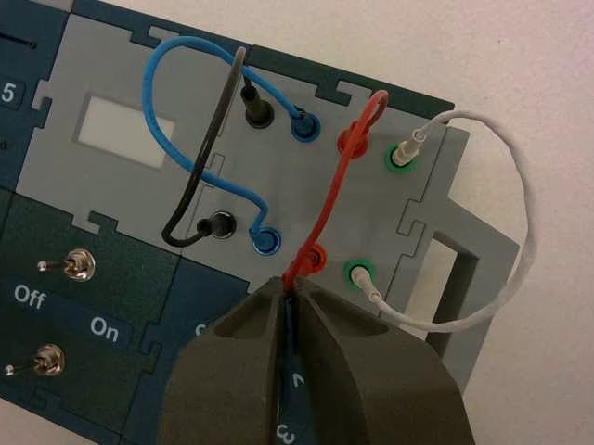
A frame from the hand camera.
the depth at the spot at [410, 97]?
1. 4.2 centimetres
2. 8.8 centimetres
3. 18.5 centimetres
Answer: 3. 18.5 centimetres
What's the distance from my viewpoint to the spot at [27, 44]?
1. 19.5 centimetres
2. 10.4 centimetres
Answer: 1. 19.5 centimetres
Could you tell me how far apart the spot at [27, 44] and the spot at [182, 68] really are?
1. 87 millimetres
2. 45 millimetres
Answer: 1. 87 millimetres
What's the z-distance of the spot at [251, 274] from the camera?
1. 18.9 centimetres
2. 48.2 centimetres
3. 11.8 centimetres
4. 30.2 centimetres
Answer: 1. 18.9 centimetres
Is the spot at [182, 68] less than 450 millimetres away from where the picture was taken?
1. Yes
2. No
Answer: 1. Yes
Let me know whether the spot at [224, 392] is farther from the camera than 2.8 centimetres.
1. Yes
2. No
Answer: 1. Yes
